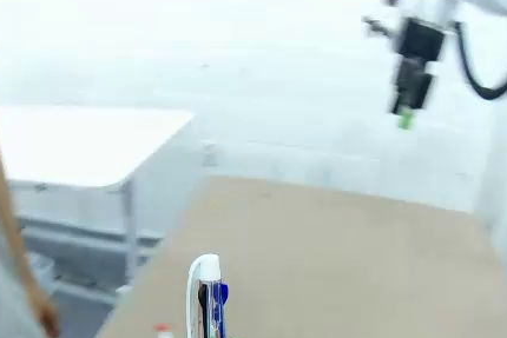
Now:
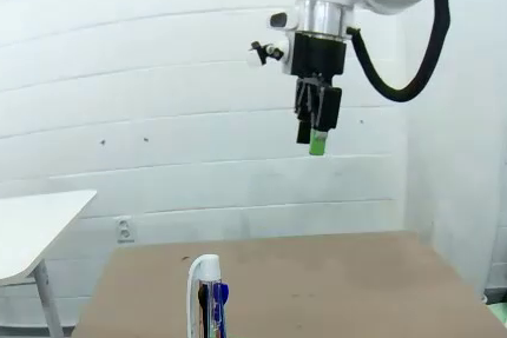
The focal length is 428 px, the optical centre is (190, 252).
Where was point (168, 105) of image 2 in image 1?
[270, 44]
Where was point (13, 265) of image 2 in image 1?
[109, 176]
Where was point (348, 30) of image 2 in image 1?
[451, 22]
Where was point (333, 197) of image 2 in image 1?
[413, 162]
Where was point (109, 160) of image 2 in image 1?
[205, 86]
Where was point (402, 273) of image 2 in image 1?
[454, 253]
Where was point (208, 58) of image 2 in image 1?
[315, 6]
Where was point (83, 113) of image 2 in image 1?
[186, 38]
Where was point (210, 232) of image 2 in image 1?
[291, 171]
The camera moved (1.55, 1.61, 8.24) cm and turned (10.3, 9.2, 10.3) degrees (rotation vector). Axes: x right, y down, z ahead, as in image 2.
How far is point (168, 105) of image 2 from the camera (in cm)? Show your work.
In image 1: (270, 44)
Lens distortion: too large to triangulate
Depth by eye ≈ 158.5 cm
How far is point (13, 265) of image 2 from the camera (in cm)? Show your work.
In image 1: (109, 176)
Lens distortion: too large to triangulate
Depth by eye ≈ 79.0 cm
